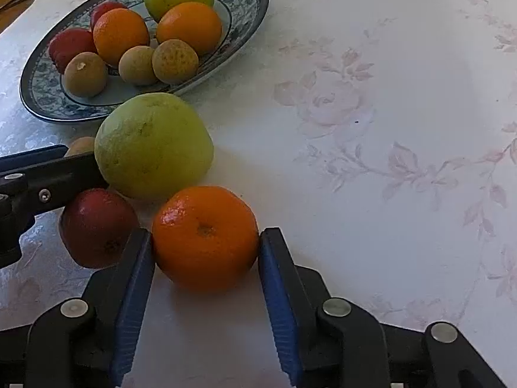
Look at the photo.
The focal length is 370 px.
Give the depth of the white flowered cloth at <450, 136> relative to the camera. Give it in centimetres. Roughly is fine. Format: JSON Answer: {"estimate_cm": 13}
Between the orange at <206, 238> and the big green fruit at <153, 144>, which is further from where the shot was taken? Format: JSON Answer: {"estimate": "big green fruit"}
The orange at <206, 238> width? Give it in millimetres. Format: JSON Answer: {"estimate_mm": 33}
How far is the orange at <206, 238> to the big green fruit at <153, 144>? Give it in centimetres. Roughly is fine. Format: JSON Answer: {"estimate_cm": 4}
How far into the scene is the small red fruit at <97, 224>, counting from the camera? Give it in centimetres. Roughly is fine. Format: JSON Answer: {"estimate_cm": 13}
